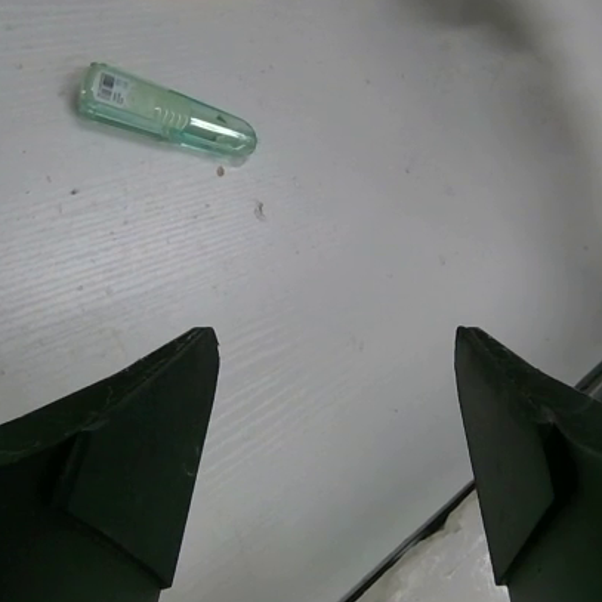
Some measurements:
TCP to the green stick at (166, 117) along tool axis: 14.8 cm
jaw tip to the small pale label at (111, 90) distance: 18.1 cm
the green stick at (166, 117) left/right from fingers: Left by 8.2 cm
